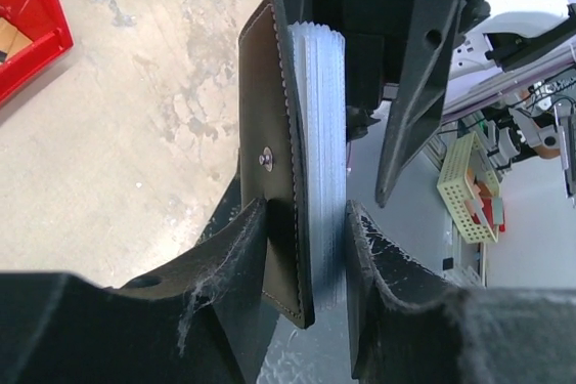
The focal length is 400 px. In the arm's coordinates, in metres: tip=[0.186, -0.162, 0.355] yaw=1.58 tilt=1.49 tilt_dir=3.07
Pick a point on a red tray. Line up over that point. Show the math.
Red tray: pixel (30, 5)
Going straight down, the gripper lands at: (309, 208)
Gap right in the image ≈ -0.127 m
Gap up in the image ≈ 0.275 m
Image right, in the arm's axes = (cos(yaw), sin(yaw)) = (cos(1.58), sin(1.58)) = (-0.009, 1.000)
Image up, in the arm's axes = (-sin(yaw), cos(yaw)) = (-1.000, -0.009)
Move = gap right · image right + gap up · image up = -0.127 · (-0.009, 1.000) + 0.275 · (-1.000, -0.009) = (-0.274, -0.129) m
Target = tip + move = (0.186, -0.162) + (-0.274, -0.129) = (-0.088, -0.291) m
Length of the move = √((-0.274)² + (-0.129)²) = 0.303 m
Lined up already (within 0.02 m)? 0.303 ≥ 0.02, so no
